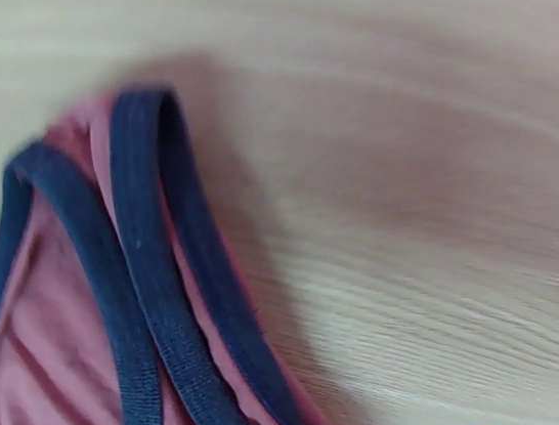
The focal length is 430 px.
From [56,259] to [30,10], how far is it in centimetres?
14.4

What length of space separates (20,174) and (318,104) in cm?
12.3

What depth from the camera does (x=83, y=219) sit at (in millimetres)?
142

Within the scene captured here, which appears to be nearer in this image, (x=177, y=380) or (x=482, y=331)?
(x=177, y=380)

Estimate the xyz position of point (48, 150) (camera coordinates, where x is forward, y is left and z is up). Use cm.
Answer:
(14.7, 8.8, 2.5)

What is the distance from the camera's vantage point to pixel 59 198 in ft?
0.464

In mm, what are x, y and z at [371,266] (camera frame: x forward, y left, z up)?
(166, -36, -21)

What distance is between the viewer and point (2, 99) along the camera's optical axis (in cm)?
18.5

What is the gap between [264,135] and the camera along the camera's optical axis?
0.566ft

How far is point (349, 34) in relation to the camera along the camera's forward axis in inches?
6.79

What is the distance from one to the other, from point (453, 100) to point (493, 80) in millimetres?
25

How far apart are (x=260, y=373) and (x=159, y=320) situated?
0.039m

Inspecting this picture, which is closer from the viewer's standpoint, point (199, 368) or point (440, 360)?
point (199, 368)

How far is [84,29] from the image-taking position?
18.3 cm

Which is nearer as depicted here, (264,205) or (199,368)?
(199,368)

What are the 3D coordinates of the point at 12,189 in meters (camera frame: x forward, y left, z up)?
(0.150, 0.109, 0.011)

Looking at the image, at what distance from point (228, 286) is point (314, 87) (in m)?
0.087

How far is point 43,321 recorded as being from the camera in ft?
0.525

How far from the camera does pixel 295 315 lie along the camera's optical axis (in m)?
0.167

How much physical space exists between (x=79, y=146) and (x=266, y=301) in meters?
0.094

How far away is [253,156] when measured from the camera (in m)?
0.172
